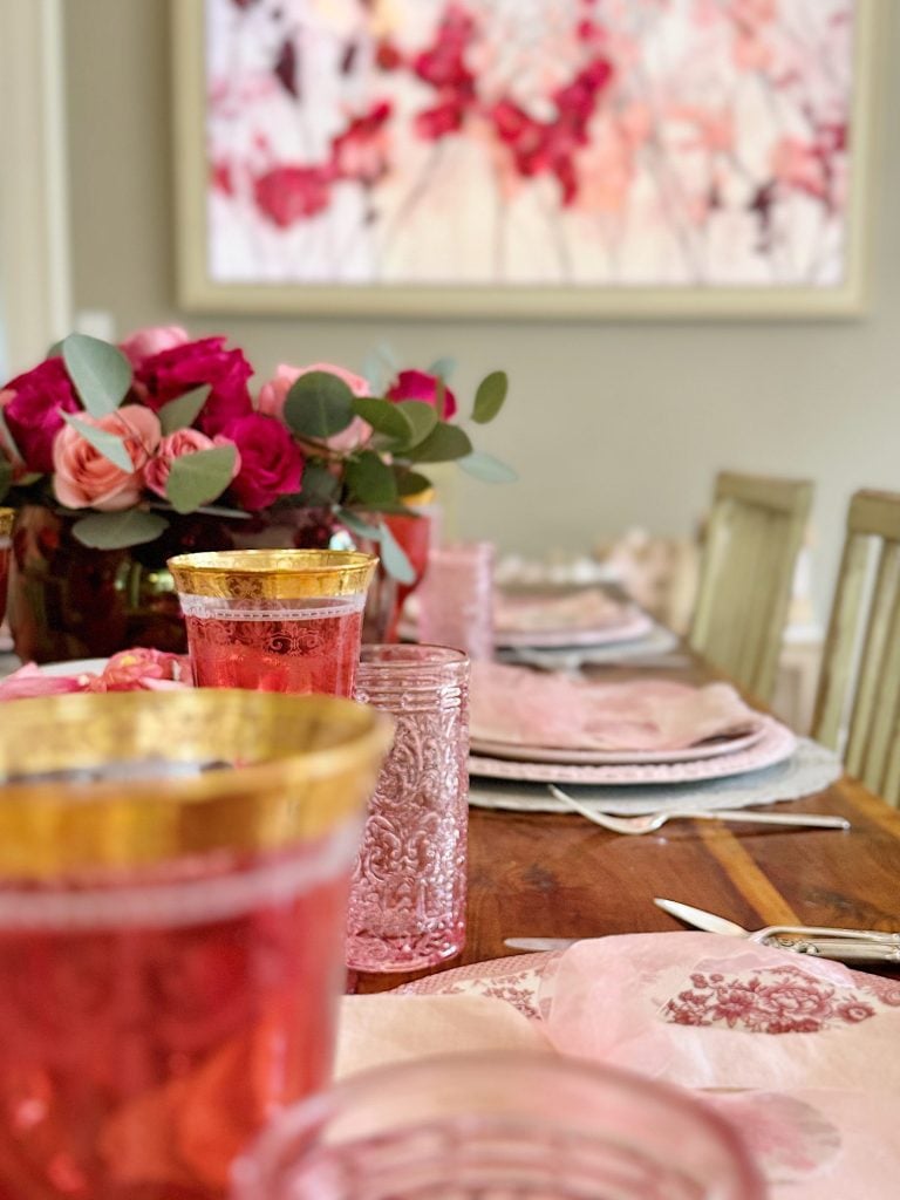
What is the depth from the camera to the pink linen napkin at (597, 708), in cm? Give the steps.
Edge pixels: (470, 699), (759, 721)
Real size across the line of sight ≈ 22.5 cm
Size in pixels = √((759 - 470)² + (721 - 699)²) = 290 px
Focal length ≈ 1330 px
Depth = focal length · real size / size in pixels = 1330 · 22.5 / 290 = 103.2 cm
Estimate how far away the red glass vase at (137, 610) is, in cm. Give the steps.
Edge pixels: (12, 539), (329, 543)
Real size across the line of sight ≈ 22.4 cm
Size in pixels = √((329 - 12)² + (543 - 539)²) = 317 px
Depth = focal length · real size / size in pixels = 1330 · 22.4 / 317 = 94.0 cm
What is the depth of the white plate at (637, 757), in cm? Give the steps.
Edge pixels: (468, 754), (763, 739)
Real size across the line of sight ≈ 20.8 cm
Size in pixels = √((763 - 468)² + (754 - 739)²) = 295 px
Depth = focal length · real size / size in pixels = 1330 · 20.8 / 295 = 93.8 cm
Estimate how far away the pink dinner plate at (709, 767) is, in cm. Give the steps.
Edge pixels: (472, 776), (796, 736)
Real size across the line of sight ≈ 22.4 cm
Size in pixels = √((796 - 472)² + (776 - 736)²) = 326 px
Depth = focal length · real size / size in pixels = 1330 · 22.4 / 326 = 91.4 cm
